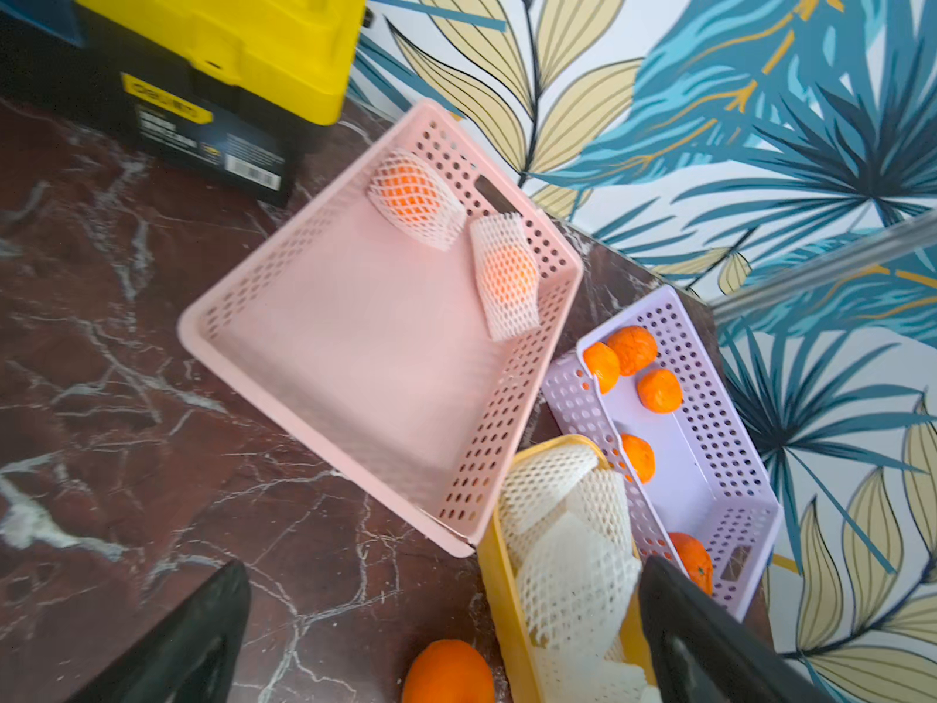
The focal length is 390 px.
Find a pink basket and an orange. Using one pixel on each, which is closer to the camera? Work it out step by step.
Pink basket: at (341, 328), depth ~ 38.1 cm
Orange: at (451, 675), depth ~ 30.1 cm
Comparison: 30.1 < 38.1
Closer to the camera: orange
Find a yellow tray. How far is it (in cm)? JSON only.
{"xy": [498, 574], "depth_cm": 34.4}
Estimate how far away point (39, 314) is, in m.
0.274
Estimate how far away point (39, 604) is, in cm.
23.7
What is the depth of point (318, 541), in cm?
32.2
